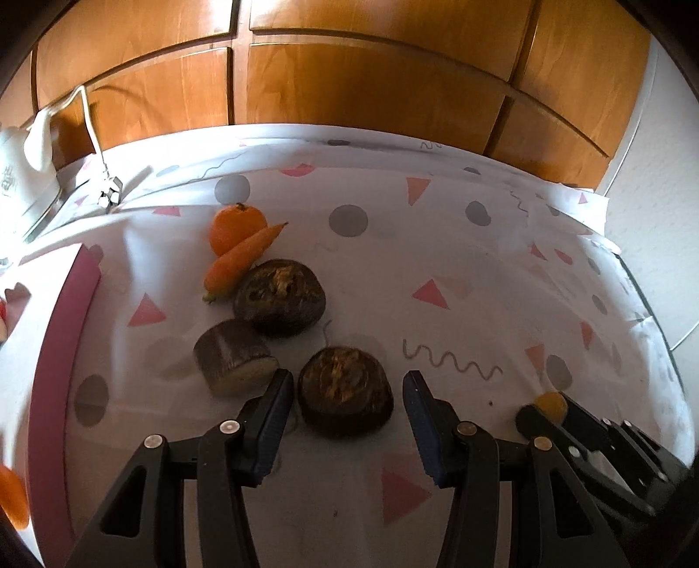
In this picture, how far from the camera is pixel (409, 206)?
22.1 cm
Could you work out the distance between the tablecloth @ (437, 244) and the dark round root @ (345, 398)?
15.2 cm
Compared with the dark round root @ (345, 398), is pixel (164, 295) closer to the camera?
Nope
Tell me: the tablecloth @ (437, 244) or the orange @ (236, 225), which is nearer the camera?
The orange
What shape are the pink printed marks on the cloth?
Mostly triangles
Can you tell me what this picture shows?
A black gripper reaches toward dark brown root-like pieces on a patterned cloth, with a carrot and a round orange item nearby and wooden panels behind.
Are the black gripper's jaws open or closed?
Open
